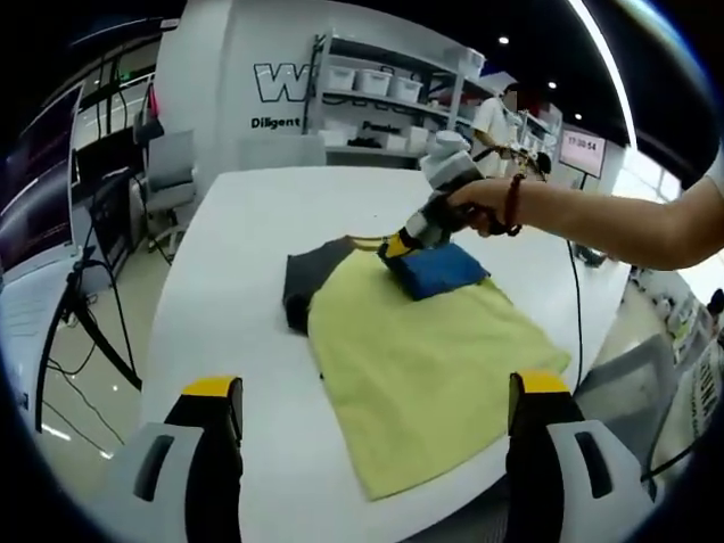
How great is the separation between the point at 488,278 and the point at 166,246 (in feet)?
7.47

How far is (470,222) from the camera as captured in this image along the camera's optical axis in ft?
0.94

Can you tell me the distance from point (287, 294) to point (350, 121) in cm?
277.1

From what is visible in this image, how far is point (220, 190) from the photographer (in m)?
0.69

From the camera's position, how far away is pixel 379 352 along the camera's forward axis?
28.2 cm

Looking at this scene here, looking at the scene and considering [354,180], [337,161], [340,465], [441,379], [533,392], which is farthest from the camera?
[337,161]

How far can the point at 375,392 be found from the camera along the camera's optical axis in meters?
0.24

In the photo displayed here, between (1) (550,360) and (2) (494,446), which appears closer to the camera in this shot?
(2) (494,446)

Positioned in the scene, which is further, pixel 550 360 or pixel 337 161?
pixel 337 161

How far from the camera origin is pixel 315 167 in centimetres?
101.3

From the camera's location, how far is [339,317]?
12.53 inches

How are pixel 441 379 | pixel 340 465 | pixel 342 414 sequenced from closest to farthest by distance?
pixel 340 465 < pixel 342 414 < pixel 441 379

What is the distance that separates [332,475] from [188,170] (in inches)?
90.79

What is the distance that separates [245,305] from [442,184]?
31.3cm

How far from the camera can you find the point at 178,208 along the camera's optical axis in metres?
1.54

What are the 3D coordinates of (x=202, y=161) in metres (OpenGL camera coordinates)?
(-1.620, 1.105, -1.854)

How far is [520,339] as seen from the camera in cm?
31.5

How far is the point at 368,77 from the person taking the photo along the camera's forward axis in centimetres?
170.1

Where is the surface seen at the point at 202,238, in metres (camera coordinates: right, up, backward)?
(-0.352, 0.072, -0.443)

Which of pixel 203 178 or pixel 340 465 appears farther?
pixel 203 178

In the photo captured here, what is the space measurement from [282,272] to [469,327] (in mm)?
310

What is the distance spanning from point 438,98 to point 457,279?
10.274ft

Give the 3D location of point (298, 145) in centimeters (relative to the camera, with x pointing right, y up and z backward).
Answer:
(-31.3, 61.7, -104.0)
